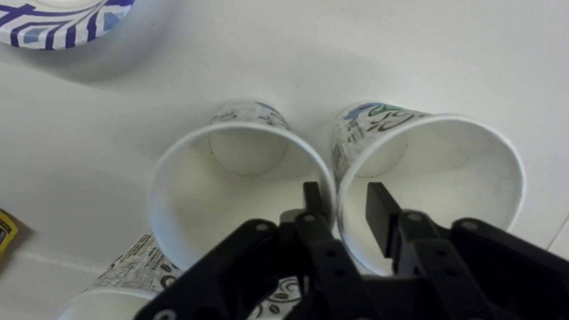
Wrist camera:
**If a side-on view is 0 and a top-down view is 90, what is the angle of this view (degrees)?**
69

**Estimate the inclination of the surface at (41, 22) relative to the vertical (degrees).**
26

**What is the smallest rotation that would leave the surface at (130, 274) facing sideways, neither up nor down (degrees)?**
11

